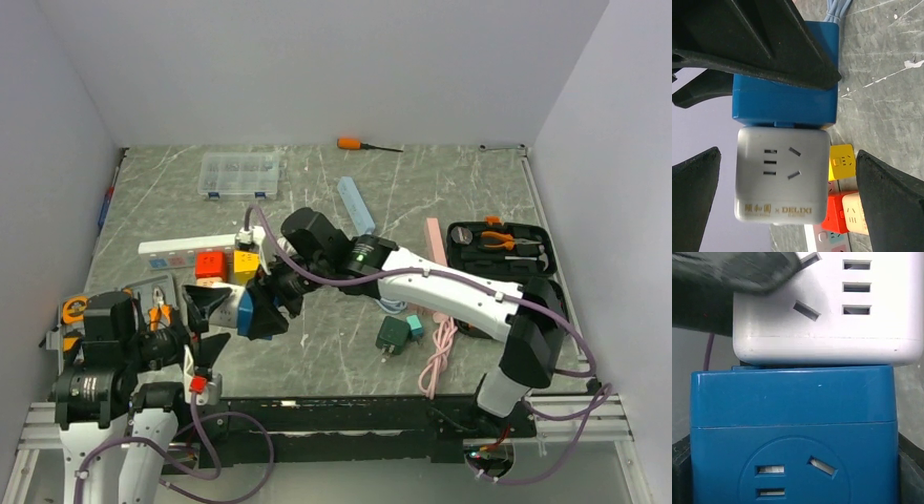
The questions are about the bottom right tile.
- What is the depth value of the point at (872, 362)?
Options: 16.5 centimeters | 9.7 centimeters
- 9.7 centimeters
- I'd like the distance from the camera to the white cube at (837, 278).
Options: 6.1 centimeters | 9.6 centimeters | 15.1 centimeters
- 9.6 centimeters
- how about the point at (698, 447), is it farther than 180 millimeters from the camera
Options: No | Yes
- No
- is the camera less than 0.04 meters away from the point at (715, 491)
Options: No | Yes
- No
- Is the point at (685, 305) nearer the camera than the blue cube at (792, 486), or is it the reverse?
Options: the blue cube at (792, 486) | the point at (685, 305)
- the blue cube at (792, 486)
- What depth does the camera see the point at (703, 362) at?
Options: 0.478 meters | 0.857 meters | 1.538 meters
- 0.478 meters
